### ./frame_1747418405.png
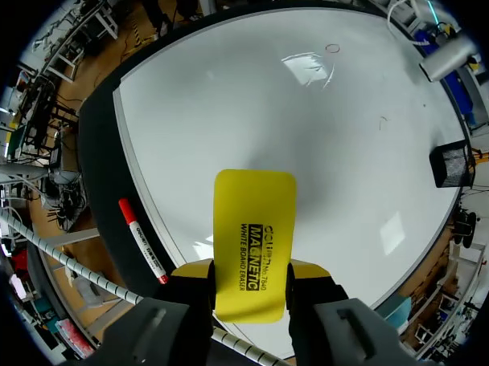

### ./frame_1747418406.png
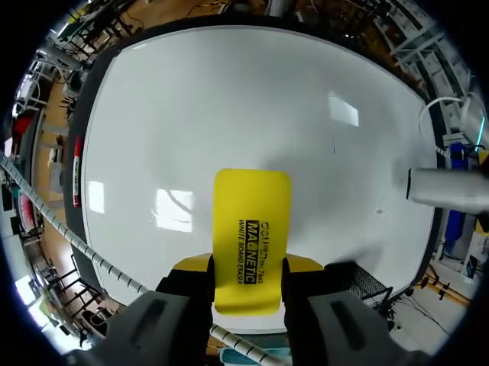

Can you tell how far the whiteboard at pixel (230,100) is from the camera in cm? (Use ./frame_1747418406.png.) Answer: 19.4
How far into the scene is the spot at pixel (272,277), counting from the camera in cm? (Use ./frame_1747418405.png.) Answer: 8.7
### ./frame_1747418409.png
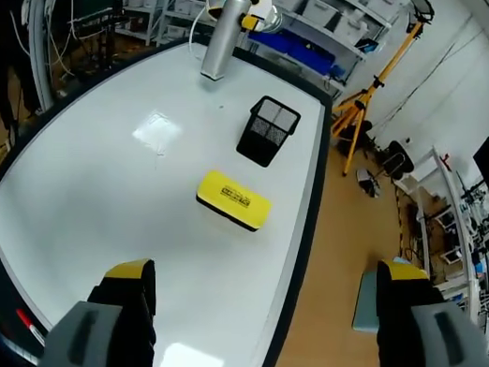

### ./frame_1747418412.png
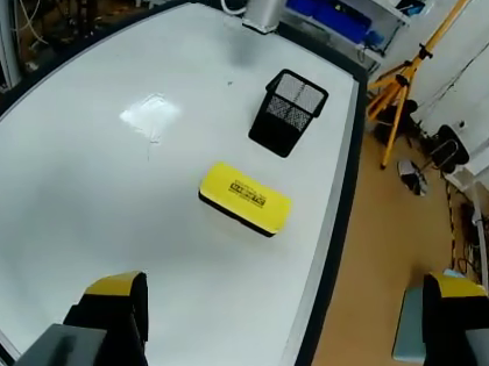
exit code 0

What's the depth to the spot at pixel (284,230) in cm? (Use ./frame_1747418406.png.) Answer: 9.3
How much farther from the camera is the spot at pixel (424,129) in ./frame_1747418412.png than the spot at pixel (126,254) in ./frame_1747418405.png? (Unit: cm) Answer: 197.1
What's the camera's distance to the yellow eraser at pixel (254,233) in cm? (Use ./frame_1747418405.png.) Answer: 9.1
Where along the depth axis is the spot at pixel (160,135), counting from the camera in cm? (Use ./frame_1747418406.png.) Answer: 19.3
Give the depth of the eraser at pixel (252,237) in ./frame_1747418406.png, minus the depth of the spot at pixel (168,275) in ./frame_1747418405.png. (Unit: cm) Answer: -9.8
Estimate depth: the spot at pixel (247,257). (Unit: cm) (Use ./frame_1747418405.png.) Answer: 8.9
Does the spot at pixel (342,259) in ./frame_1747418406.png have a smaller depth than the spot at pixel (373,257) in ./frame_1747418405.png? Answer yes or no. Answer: no
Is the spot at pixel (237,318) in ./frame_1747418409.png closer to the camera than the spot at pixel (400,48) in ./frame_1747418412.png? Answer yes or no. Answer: yes
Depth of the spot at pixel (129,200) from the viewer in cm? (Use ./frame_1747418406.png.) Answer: 19.5
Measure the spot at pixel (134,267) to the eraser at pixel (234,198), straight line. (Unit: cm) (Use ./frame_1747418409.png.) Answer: 21.7
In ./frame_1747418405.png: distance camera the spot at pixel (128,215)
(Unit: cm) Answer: 18.9
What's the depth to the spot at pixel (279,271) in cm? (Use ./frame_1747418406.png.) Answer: 9.0
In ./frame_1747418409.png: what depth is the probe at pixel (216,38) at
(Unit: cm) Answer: 30.5
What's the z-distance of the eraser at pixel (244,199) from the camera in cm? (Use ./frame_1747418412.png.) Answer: 29.0
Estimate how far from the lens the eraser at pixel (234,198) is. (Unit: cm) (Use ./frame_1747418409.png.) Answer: 29.1
